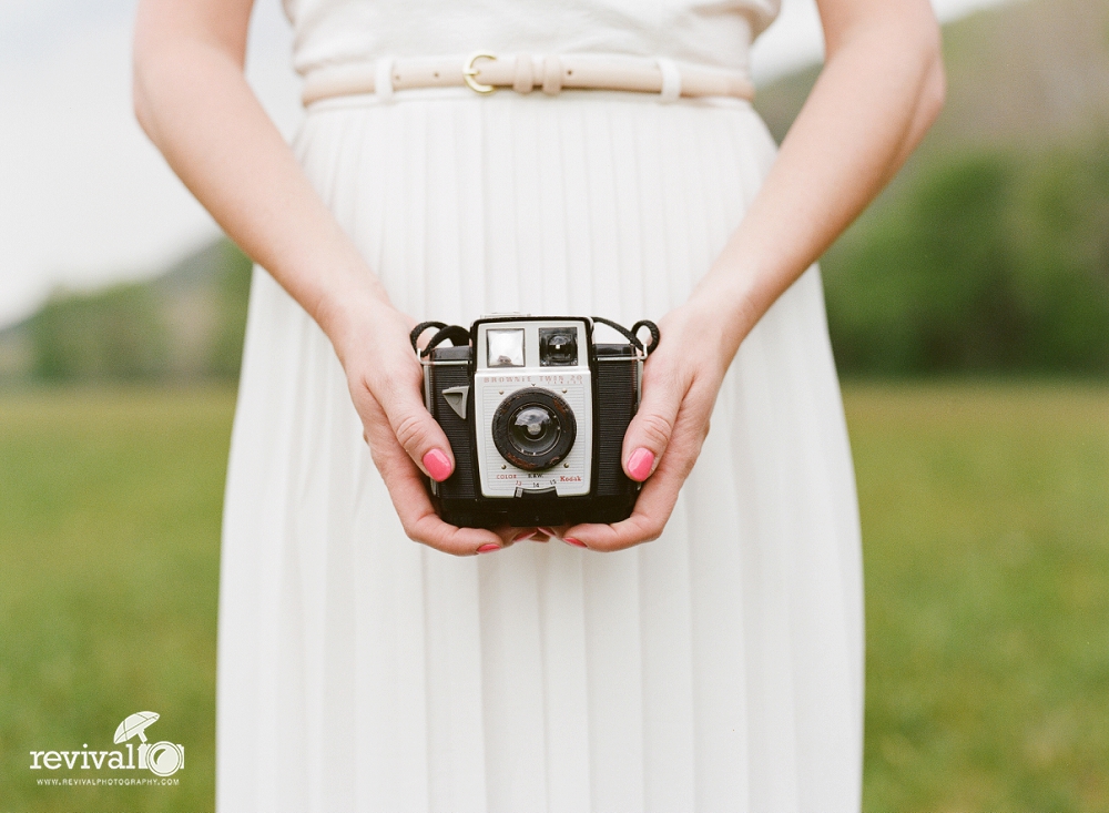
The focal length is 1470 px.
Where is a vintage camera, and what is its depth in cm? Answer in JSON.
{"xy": [533, 418], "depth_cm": 76.0}
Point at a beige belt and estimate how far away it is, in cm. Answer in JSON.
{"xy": [528, 75], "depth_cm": 79.7}
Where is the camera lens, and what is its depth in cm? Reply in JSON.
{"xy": [533, 428], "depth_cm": 75.8}
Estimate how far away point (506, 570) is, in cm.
79.9
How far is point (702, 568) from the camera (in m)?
0.819
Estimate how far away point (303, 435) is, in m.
0.822
